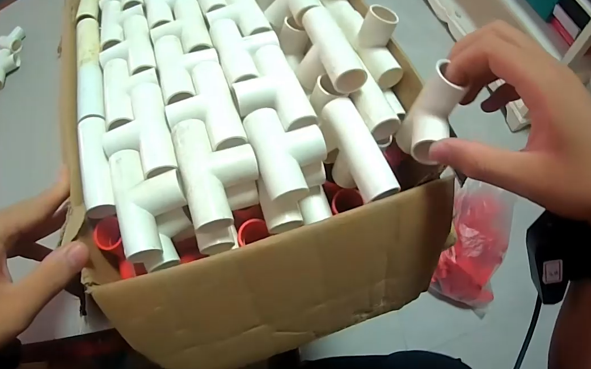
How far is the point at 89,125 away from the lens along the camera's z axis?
0.217 m

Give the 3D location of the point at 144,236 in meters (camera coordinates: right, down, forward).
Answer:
(-0.088, 0.031, 0.189)

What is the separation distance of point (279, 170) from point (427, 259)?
126mm

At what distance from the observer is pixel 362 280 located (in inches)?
8.99

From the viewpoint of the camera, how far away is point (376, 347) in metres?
0.755

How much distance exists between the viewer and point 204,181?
198 mm

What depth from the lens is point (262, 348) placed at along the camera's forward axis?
23.5 centimetres

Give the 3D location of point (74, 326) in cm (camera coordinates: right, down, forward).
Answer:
(-19.5, 12.8, 24.8)

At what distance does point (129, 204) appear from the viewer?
0.632 ft

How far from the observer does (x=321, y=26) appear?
0.229 metres

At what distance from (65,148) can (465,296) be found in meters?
0.931

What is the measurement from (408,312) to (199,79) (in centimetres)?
79.3

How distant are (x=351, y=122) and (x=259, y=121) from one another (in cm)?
5.8

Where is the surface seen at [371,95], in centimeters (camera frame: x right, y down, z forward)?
(5.2, -6.0, 22.7)

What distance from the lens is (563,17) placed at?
826mm

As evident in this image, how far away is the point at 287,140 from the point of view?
0.686 feet
